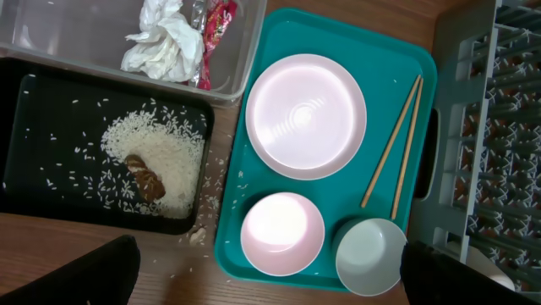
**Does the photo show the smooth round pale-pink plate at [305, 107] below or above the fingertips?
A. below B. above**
B

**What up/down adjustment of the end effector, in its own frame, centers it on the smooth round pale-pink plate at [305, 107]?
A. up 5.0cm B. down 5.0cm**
B

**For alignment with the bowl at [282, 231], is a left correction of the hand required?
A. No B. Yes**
A

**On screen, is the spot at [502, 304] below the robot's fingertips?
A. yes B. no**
A

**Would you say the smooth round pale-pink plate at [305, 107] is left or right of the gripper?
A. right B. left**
A

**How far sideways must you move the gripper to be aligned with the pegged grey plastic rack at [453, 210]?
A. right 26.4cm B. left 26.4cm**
A

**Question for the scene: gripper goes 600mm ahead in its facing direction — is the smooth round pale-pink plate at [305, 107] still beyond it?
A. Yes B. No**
B

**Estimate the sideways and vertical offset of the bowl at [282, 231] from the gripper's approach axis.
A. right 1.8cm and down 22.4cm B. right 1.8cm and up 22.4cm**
A

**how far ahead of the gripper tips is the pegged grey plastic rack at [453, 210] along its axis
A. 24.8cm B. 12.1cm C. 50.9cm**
A

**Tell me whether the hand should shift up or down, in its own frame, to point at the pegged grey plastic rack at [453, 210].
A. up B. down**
B

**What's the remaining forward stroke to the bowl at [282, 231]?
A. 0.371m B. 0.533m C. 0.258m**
C

